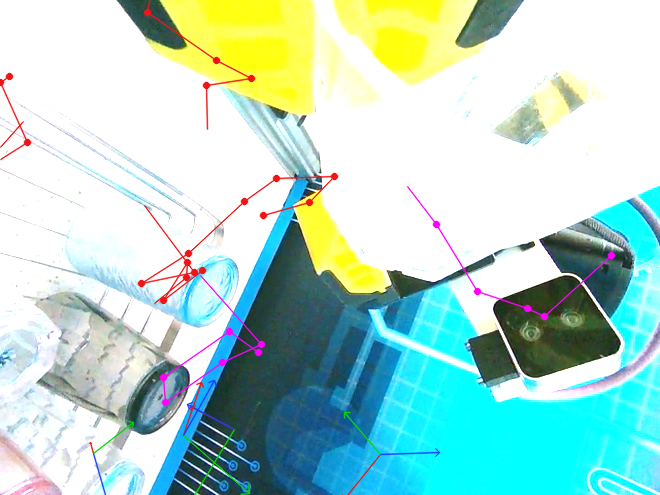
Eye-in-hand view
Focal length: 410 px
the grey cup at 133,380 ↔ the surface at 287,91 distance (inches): 12
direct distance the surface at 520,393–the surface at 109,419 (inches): 12
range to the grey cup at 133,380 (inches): 13
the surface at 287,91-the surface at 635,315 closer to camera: surface at 287,91
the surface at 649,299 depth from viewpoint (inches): 25
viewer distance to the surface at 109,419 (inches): 13
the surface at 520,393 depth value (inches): 7
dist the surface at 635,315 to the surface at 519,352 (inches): 24
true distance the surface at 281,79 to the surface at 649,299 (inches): 31
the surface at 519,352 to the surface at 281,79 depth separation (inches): 4
